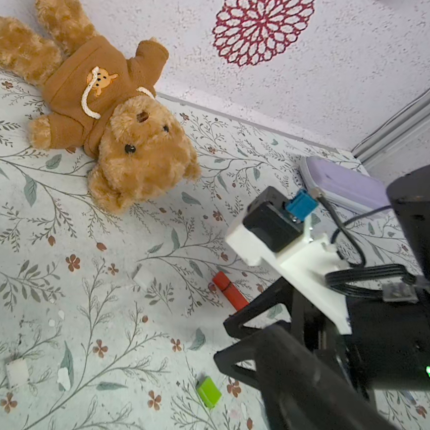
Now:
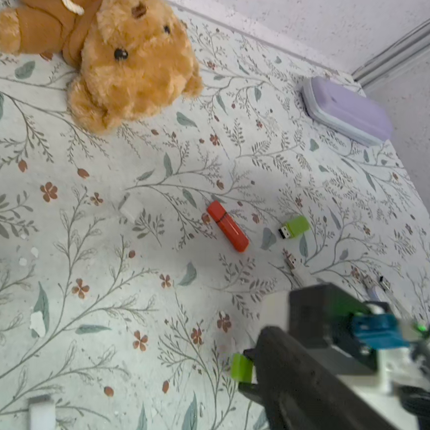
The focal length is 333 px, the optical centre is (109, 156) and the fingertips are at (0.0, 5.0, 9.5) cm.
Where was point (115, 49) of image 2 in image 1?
[125, 145]
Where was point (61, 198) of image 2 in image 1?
[83, 268]
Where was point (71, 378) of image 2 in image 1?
out of view
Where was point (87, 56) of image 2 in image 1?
[104, 150]
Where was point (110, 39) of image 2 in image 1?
[121, 138]
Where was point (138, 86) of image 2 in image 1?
[145, 173]
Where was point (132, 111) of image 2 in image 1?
[141, 193]
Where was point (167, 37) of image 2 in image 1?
[166, 134]
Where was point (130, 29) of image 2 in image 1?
[136, 130]
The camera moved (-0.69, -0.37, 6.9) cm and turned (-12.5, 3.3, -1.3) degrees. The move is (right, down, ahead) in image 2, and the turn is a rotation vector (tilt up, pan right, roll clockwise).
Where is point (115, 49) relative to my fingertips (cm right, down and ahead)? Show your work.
Match in image 1: (125, 145)
Lens distortion: small, but non-square pixels can throw off triangulation
Depth by eye: about 30.7 cm
Right of the camera: about 0.6 cm
Down from the camera: about -9.2 cm
From the fingertips = (right, down, depth) - fingertips = (0.6, -9.2, 30.7) - (0.0, 5.0, 9.5) = (0.6, -14.2, 21.2) cm
Between the fingers? no
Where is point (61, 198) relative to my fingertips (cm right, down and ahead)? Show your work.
Match in image 1: (83, 268)
Lens distortion: small
Without the rotation = (83, 268) rotated by (12.5, -3.3, 1.3) degrees = (64, 191)
Disparity in y = 191 - 198 = -7 px, too small to triangulate
Depth by eye: about 29.2 cm
Right of the camera: about -4.2 cm
Down from the camera: about 3.5 cm
From the fingertips = (right, down, depth) - fingertips = (-4.2, 3.5, 29.2) - (0.0, 5.0, 9.5) = (-4.2, -1.5, 19.7) cm
Between the fingers? no
